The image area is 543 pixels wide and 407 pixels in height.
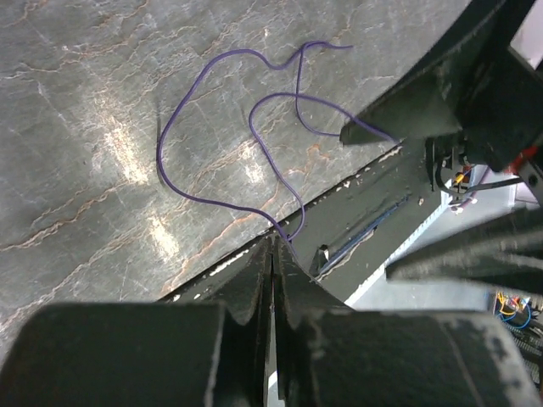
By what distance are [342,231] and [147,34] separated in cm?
21.4

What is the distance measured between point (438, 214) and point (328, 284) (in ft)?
0.74

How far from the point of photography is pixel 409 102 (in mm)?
176

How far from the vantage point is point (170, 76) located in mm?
171

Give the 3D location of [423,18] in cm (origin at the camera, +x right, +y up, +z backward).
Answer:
(14.5, 18.4, -32.5)

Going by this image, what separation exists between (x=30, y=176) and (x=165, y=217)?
0.06 meters

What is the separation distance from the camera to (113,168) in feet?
0.53

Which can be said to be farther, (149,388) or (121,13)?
(121,13)

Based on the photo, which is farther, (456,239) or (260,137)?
(260,137)

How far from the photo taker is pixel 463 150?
1.375ft

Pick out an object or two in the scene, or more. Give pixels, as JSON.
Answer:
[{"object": "purple wire", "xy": [160, 140]}]

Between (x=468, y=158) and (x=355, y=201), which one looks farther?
(x=468, y=158)

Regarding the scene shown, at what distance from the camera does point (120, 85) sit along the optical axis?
0.510 feet

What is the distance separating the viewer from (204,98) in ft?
0.61

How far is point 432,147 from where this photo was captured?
376 mm

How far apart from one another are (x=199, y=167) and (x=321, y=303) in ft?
0.45

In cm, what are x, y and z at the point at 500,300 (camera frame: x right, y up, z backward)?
(48.3, -20.8, -71.1)

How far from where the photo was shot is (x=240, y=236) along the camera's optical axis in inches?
8.75
